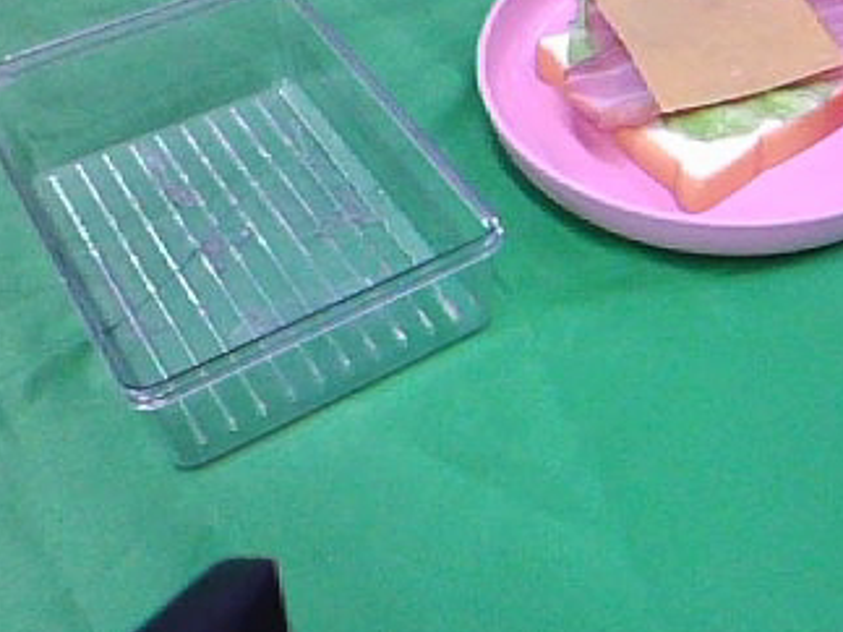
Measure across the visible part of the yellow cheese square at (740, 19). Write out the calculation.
True size ≈ 8.1 cm
Edges: (630, 51), (805, 1)
Apparent size = √((805 − 630)² + (51 − 1)²) = 182 px
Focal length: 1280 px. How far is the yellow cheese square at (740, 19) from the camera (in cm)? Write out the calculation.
Distance from the camera = focal length × true size ÷ apparent size = 1280 × 8.1 ÷ 182 = 57.0 cm
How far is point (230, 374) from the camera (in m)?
0.41
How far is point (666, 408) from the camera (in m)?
0.45
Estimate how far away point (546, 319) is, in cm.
47.8
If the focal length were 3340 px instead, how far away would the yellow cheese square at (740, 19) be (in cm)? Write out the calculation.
Distance from the camera = focal length × true size ÷ apparent size = 3340 × 8.1 ÷ 182 = 148.6 cm
